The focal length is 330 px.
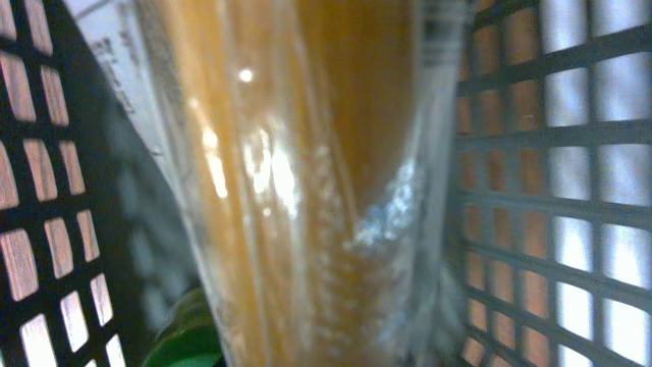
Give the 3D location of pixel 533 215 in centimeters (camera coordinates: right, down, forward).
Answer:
(11.9, 1.9, 18.6)

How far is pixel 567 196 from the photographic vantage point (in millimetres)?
169

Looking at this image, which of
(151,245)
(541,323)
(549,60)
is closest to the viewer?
(549,60)

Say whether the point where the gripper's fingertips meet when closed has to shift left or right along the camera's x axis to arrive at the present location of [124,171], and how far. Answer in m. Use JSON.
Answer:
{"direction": "left", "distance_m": 0.125}

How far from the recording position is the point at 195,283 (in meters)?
0.226

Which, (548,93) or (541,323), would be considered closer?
(548,93)

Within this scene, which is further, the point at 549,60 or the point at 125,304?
the point at 125,304

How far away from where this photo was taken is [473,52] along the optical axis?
7.97 inches

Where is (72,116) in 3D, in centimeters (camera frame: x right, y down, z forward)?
(-14.9, -3.9, 19.5)

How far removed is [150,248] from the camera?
21.5cm

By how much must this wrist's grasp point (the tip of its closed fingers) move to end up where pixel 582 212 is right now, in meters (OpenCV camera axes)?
(0.130, -0.020, 0.070)

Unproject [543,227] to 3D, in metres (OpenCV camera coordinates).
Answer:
(0.122, 0.025, 0.182)

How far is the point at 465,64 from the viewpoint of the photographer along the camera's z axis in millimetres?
209

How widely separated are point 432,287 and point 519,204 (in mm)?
91

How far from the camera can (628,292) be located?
6.00 inches

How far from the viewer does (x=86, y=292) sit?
0.177 metres

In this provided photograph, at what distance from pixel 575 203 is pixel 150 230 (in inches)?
9.70

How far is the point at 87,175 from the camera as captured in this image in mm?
200

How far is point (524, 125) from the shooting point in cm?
18.2

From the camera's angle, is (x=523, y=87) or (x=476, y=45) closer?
(x=523, y=87)

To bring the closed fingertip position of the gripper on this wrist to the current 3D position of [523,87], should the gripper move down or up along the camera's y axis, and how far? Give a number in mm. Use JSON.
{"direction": "up", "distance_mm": 87}

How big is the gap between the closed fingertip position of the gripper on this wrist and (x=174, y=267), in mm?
162

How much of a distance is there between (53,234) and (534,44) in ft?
0.874

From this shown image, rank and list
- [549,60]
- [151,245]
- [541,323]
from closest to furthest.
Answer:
[549,60] → [541,323] → [151,245]

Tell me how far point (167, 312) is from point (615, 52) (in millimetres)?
286

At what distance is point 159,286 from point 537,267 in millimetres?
235

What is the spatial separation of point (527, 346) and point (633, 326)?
0.199ft
